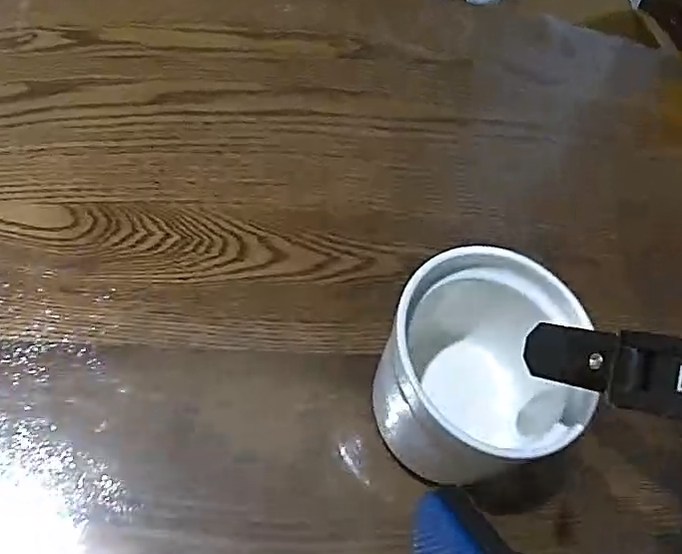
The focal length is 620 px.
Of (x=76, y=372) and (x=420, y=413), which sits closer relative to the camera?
(x=420, y=413)

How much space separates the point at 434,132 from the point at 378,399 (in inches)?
7.61

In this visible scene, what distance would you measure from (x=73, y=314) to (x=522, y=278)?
19.5 centimetres

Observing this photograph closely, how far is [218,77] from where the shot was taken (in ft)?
1.197

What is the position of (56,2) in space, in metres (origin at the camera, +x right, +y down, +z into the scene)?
(-0.201, -0.214, 0.394)

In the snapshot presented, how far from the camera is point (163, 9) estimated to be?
40.2 cm

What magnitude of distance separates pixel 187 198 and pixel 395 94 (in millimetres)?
162

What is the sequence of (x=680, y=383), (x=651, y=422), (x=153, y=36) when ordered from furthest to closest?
1. (x=153, y=36)
2. (x=651, y=422)
3. (x=680, y=383)

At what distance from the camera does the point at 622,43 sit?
515 millimetres

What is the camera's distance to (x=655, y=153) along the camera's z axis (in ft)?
1.386

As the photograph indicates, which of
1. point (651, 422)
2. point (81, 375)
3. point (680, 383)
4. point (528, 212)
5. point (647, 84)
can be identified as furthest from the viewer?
point (647, 84)

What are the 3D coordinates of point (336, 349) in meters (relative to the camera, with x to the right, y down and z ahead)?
(-0.002, 0.032, 0.273)

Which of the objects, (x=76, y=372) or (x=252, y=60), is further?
(x=252, y=60)

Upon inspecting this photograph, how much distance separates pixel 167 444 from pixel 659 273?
305mm

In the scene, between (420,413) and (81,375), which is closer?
(420,413)

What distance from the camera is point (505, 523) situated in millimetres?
244

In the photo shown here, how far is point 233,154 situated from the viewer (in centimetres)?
32.9

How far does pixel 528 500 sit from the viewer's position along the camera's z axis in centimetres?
25.2

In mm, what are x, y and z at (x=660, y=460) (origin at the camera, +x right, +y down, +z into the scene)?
(172, 87, 278)

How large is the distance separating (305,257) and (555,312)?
0.404 ft

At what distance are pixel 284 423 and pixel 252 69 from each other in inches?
9.18

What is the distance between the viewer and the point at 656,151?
0.424 meters

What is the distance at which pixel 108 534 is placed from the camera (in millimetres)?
206
